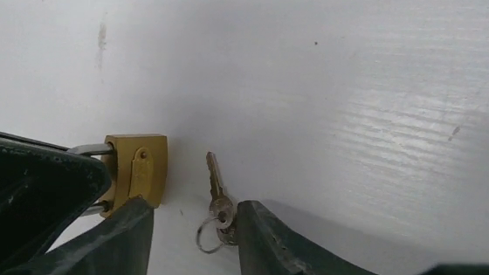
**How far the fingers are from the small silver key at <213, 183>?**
2.4 cm

